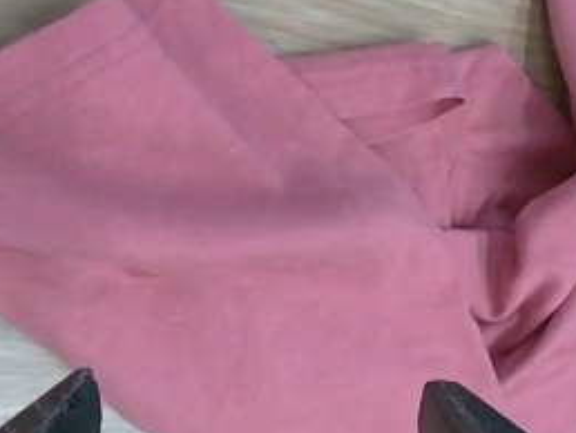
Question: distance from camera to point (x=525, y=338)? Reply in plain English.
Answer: The estimated depth of point (x=525, y=338) from the camera is 41.3 cm.

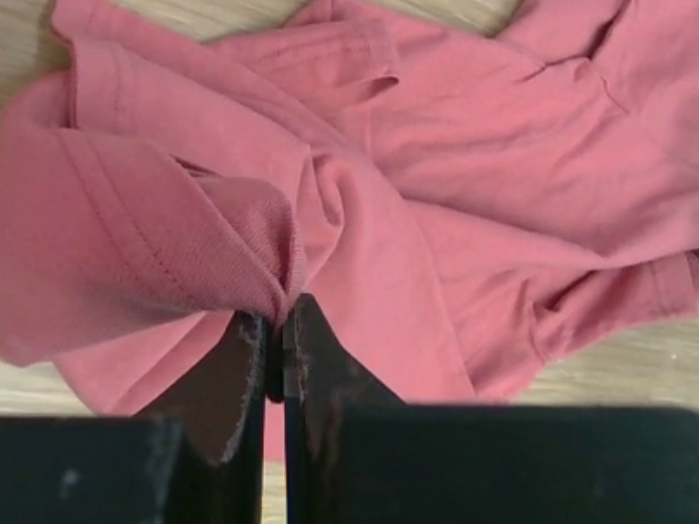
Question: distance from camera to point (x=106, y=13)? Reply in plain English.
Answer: The estimated depth of point (x=106, y=13) from the camera is 23.8 cm.

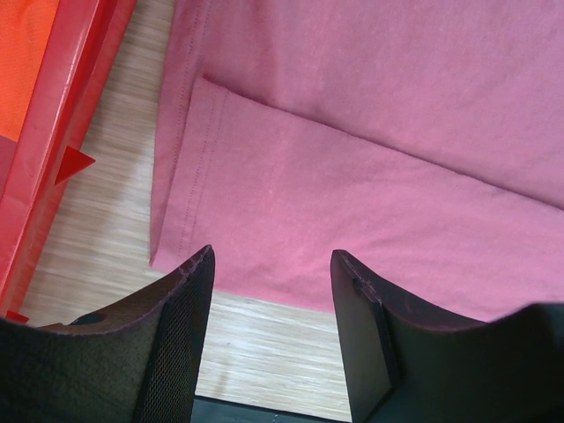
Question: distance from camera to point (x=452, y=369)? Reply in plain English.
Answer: The estimated depth of point (x=452, y=369) from the camera is 5.4 cm.

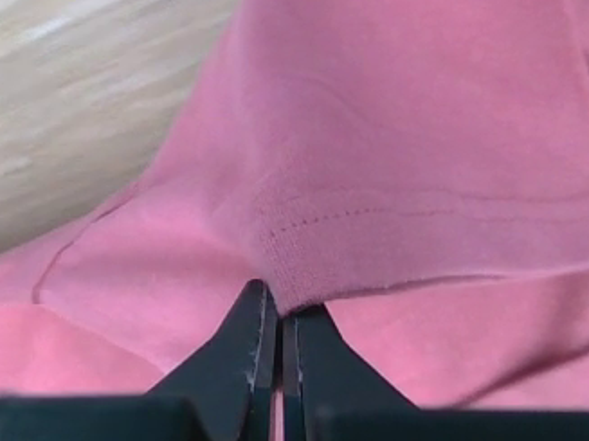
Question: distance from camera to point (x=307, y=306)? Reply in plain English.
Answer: The estimated depth of point (x=307, y=306) from the camera is 13.0 cm.

